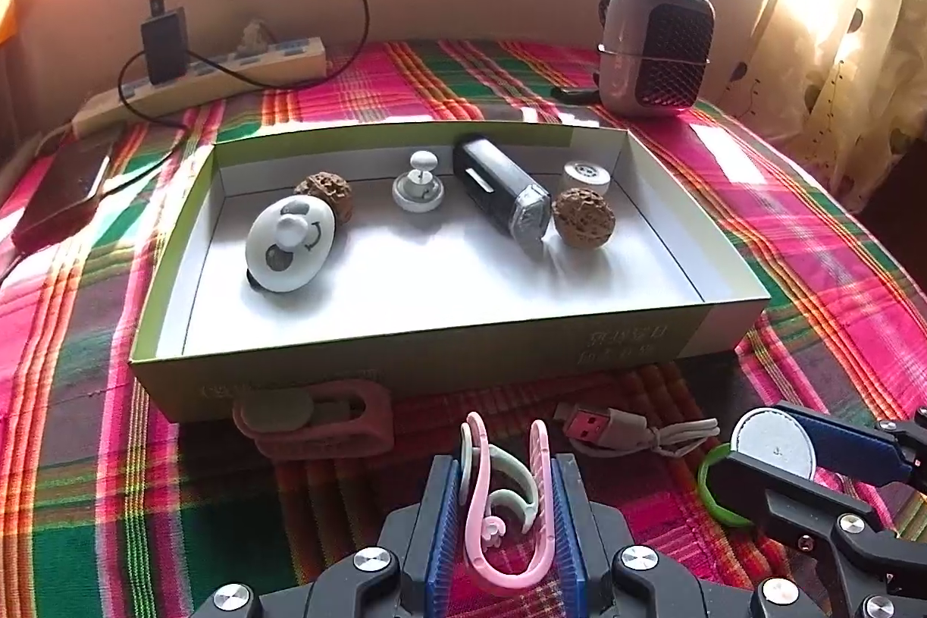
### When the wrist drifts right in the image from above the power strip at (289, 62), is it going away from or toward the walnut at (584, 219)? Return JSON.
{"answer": "toward"}

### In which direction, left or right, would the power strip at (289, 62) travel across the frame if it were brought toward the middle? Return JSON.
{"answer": "right"}

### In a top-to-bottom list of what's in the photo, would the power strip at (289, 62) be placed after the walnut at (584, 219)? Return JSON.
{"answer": "no"}

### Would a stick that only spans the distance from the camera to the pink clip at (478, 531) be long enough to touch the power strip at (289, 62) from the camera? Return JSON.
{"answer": "no"}

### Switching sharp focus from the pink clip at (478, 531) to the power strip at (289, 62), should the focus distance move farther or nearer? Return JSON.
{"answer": "farther"}

